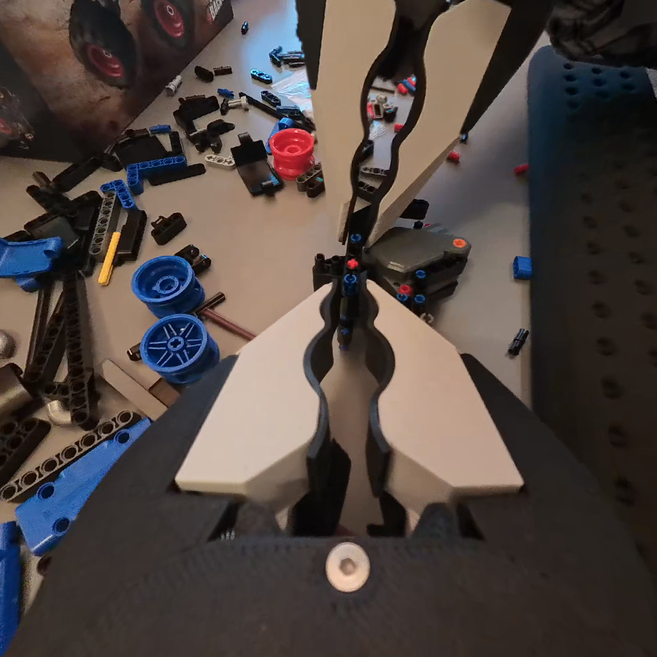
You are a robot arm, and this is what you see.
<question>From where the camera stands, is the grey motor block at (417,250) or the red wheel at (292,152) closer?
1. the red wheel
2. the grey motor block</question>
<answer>2</answer>
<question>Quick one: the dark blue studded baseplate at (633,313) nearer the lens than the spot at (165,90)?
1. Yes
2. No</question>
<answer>1</answer>
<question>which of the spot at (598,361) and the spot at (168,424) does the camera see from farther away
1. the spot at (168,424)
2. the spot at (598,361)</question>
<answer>2</answer>
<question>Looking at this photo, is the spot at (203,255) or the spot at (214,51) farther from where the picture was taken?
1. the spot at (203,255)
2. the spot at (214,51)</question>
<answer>2</answer>
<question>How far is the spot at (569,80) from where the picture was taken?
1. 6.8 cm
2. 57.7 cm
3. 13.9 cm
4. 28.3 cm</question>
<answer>4</answer>
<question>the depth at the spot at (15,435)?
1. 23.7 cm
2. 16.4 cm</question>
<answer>2</answer>
